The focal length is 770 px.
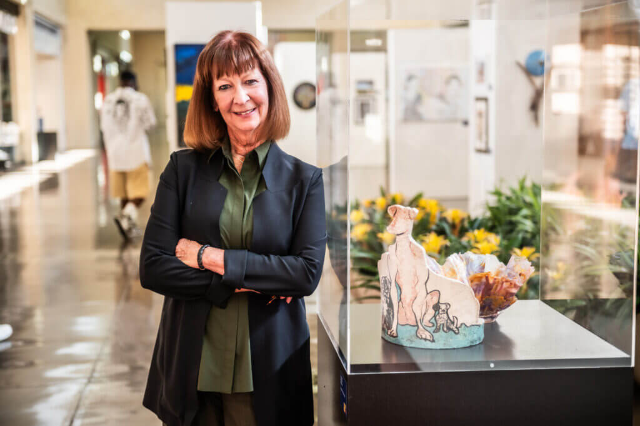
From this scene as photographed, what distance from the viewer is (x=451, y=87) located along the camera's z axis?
10.3m

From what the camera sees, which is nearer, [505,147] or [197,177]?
[197,177]

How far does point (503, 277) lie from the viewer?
2252mm

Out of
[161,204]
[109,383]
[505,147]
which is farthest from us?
[505,147]

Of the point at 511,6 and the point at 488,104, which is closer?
the point at 511,6

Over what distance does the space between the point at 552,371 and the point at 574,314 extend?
42 centimetres

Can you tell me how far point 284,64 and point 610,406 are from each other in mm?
9793

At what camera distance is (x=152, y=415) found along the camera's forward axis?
370 cm

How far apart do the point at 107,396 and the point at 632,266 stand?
9.10 ft

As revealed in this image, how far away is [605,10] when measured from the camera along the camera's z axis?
221 centimetres

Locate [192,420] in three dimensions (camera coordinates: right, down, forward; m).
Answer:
(-0.33, 0.53, 1.99)

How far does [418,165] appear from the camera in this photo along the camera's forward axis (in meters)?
10.2

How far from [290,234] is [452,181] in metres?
7.93

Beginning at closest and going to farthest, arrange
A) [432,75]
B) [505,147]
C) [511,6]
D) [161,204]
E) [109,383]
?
[161,204] → [511,6] → [109,383] → [505,147] → [432,75]

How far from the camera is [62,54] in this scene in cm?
2297

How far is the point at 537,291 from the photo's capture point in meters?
2.99

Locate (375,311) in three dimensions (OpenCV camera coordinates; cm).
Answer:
(17, 30, 236)

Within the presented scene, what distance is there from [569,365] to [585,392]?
8 cm

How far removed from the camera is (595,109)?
232 cm

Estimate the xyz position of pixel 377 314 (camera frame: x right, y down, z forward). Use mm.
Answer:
(171, 306, 2312)

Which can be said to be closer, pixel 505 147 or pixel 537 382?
pixel 537 382

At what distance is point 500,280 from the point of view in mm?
2250

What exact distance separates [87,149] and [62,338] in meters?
20.7
